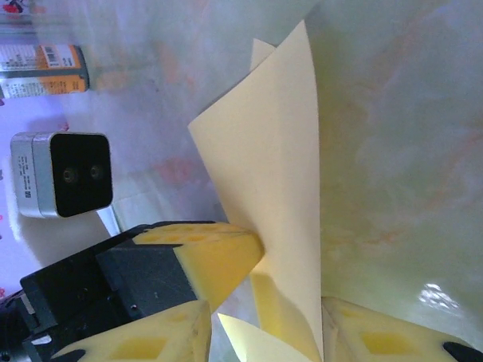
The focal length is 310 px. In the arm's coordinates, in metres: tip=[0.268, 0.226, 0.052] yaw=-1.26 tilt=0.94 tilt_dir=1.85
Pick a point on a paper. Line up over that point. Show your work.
Paper: at (256, 139)
Where the gripper would land: (350, 262)
Error right in the picture: about -0.053 m
Error up in the picture: about 0.037 m
Picture right, in the arm's axes = (cos(yaw), sin(yaw)) = (cos(-1.26), sin(-1.26)) = (0.306, -0.952)
Picture up, in the arm's axes = (-sin(yaw), cos(yaw)) = (0.952, 0.306)
Move = error right * picture right + error up * picture up = -0.053 * (0.306, -0.952) + 0.037 * (0.952, 0.306) = (0.019, 0.062) m
Goal = tip + move = (0.268, 0.226) + (0.019, 0.062) = (0.287, 0.288) m
Length of the move = sqrt(0.019^2 + 0.062^2) = 0.065 m
Lined up to begin with (within 0.02 m)? 0.065 >= 0.02, so no
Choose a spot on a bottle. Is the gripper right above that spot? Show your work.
Bottle: at (33, 69)
Where the gripper would land: (350, 262)
Error right in the picture: about -0.365 m
Error up in the picture: about 0.067 m
Picture right, in the arm's axes = (cos(yaw), sin(yaw)) = (cos(-1.26), sin(-1.26)) = (0.306, -0.952)
Picture up, in the arm's axes = (-sin(yaw), cos(yaw)) = (0.952, 0.306)
Move = error right * picture right + error up * picture up = -0.365 * (0.306, -0.952) + 0.067 * (0.952, 0.306) = (-0.048, 0.368) m
Goal = tip + move = (0.268, 0.226) + (-0.048, 0.368) = (0.220, 0.594) m
Length of the move = sqrt((-0.048)^2 + 0.368^2) = 0.371 m
Lined up (within 0.02 m)? 0.371 >= 0.02, so no
